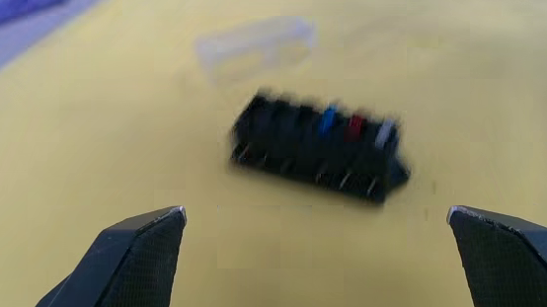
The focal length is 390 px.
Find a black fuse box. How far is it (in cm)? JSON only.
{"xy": [332, 149], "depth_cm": 20.6}
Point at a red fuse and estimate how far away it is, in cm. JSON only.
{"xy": [353, 130], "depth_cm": 21.0}
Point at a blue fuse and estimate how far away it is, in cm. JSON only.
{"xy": [327, 119], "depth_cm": 21.6}
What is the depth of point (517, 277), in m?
0.073
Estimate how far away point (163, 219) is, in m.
0.088
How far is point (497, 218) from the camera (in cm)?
8.3
